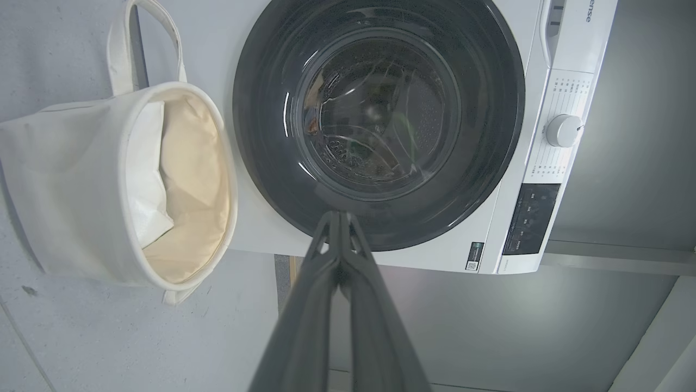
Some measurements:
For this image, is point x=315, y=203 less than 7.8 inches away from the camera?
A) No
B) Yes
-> A
